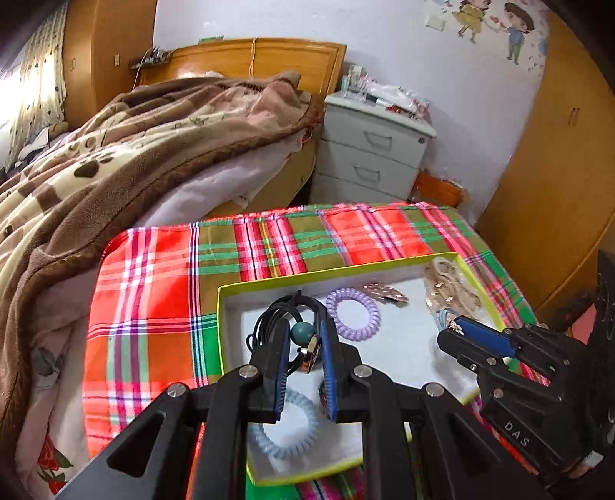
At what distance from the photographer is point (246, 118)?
2.186 ft

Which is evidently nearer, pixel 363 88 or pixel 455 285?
pixel 455 285

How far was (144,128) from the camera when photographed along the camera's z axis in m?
0.575

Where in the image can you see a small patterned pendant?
(310, 355)

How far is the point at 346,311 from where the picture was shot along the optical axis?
214 mm

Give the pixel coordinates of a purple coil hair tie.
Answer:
[354,314]

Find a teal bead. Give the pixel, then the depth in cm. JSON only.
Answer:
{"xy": [301, 332], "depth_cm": 11.7}

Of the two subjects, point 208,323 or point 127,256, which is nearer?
point 208,323

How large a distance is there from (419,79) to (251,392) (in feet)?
4.425

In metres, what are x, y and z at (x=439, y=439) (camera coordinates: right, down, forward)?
(0.036, 0.047, 0.042)

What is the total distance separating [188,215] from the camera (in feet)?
1.214

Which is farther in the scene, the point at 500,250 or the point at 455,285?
the point at 500,250

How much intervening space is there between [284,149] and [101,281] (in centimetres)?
53.3

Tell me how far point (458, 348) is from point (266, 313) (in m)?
0.150

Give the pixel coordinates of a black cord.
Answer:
[268,319]

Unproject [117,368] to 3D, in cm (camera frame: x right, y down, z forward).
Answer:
(-15.6, 8.7, 13.7)

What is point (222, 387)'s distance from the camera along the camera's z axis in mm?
66

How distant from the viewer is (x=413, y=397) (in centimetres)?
6.6

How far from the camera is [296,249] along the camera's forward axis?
10.05 inches

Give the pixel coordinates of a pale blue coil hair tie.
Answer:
[284, 427]

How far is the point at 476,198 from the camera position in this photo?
42.96 inches

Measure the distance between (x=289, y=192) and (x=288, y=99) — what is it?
12.83 inches
